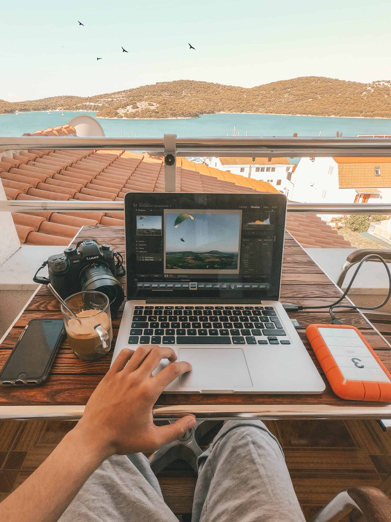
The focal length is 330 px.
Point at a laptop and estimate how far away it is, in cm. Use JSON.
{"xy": [213, 292], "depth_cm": 60.6}
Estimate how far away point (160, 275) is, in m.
0.60
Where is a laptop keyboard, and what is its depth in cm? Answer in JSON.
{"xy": [206, 325], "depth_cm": 55.1}
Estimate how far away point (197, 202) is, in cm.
58.0
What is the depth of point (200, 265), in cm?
60.0
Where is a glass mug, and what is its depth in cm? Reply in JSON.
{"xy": [88, 324], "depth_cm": 47.5}
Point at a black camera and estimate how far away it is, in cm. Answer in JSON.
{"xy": [87, 271], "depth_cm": 58.7}
